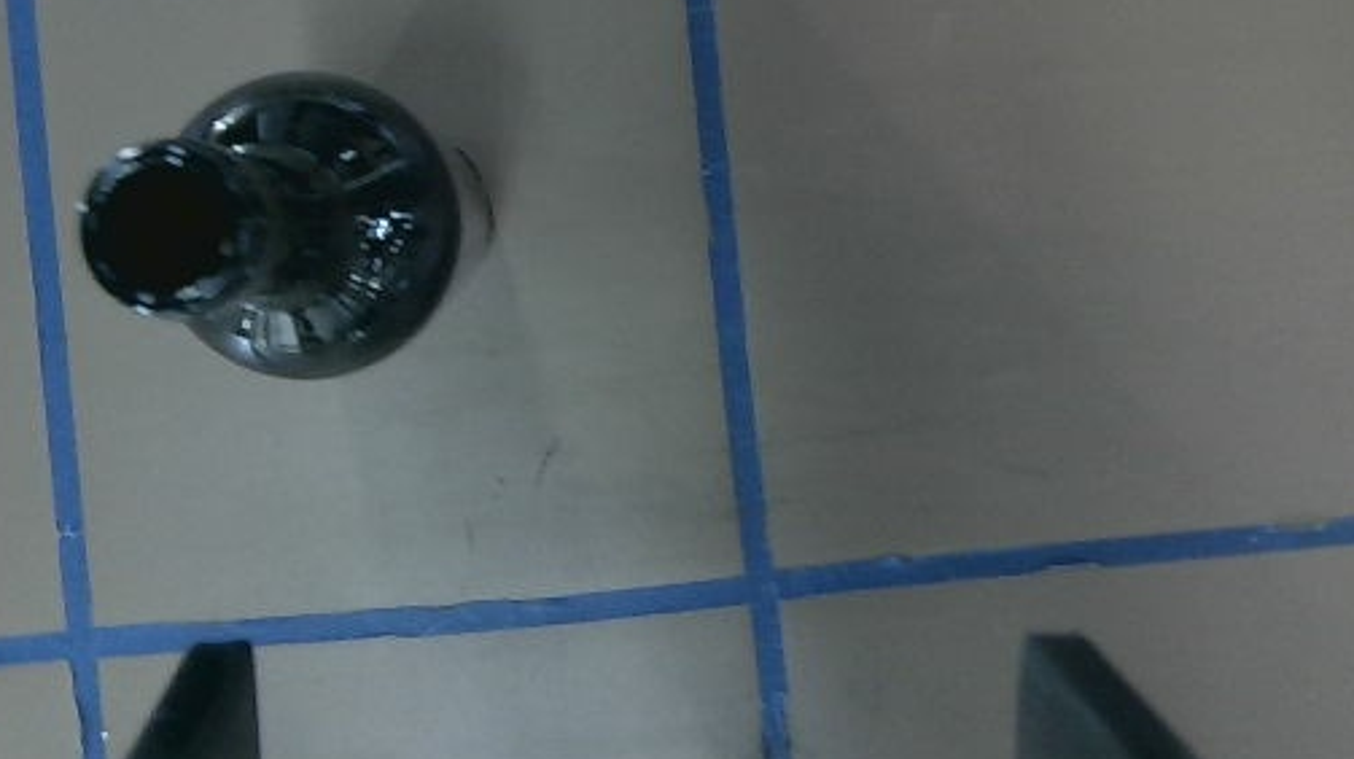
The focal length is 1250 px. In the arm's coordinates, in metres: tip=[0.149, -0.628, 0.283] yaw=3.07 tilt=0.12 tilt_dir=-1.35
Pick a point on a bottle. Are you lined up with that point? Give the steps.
Bottle: pixel (300, 227)
Spot straight below the gripper: (595, 387)
Offset right in the picture ≈ -0.056 m
Offset up in the picture ≈ 0.057 m
Picture right, in the arm's axes = (cos(yaw), sin(yaw)) = (cos(3.07), sin(3.07)) = (-0.997, 0.072)
Picture up, in the arm's axes = (-sin(yaw), cos(yaw)) = (-0.072, -0.997)
Move = offset right · picture right + offset up · picture up = -0.056 · (-0.997, 0.072) + 0.057 · (-0.072, -0.997) = (0.052, -0.061) m
New position = tip + move = (0.149, -0.628) + (0.052, -0.061) = (0.201, -0.689) m
Length of the move = √(0.052² + (-0.061)²) = 0.080 m
Lined up (within 0.02 m)? 0.080 ≥ 0.02, so no
